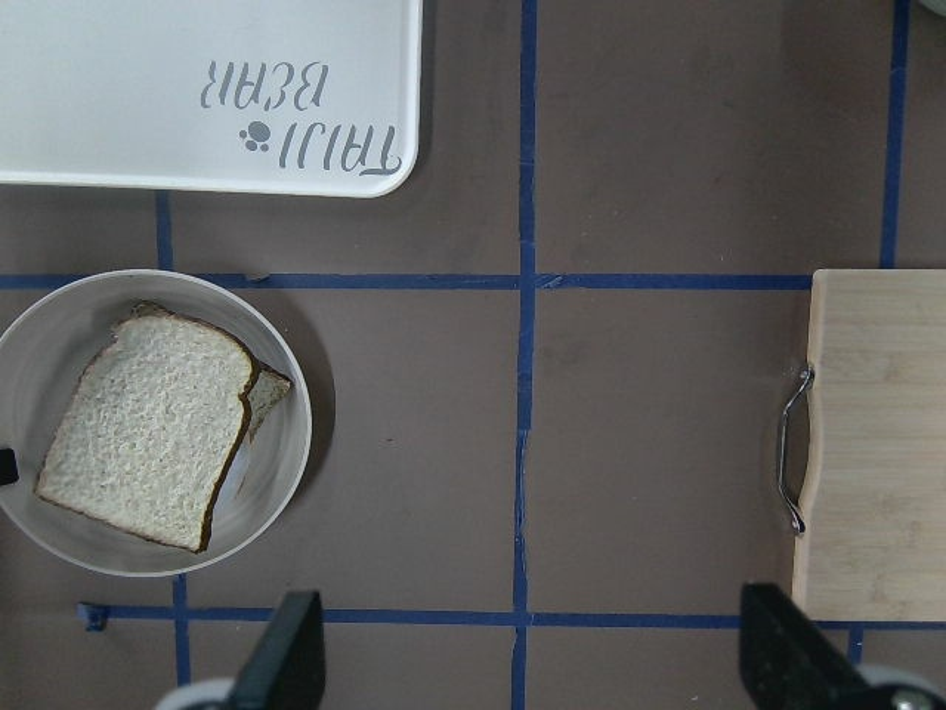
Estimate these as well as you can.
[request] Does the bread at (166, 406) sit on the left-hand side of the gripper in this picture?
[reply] yes
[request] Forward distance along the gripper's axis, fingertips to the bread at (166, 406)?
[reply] 29.5 centimetres
